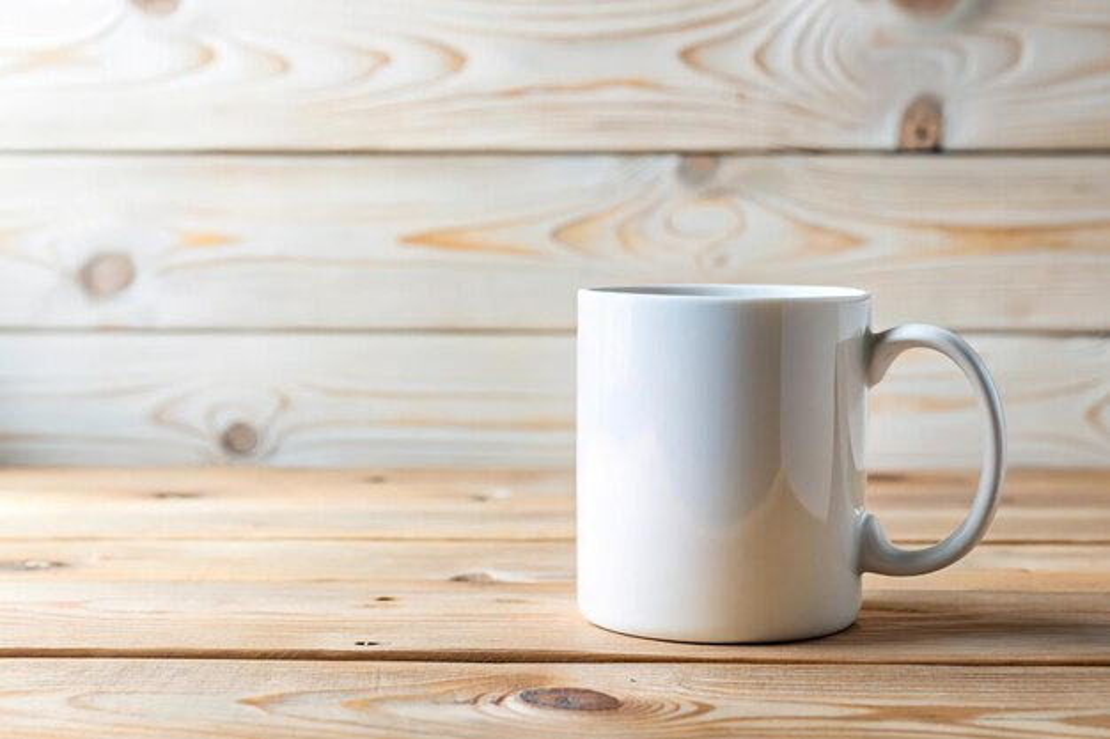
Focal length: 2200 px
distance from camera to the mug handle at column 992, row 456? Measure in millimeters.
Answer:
605 millimeters
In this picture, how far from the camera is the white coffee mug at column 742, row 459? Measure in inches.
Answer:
23.3 inches
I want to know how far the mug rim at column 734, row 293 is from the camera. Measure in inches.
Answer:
25.5 inches
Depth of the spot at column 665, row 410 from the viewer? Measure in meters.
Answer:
0.594 meters
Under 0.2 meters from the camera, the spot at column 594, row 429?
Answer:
no
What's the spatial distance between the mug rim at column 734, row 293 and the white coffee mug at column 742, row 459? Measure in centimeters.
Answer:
7.3 centimeters
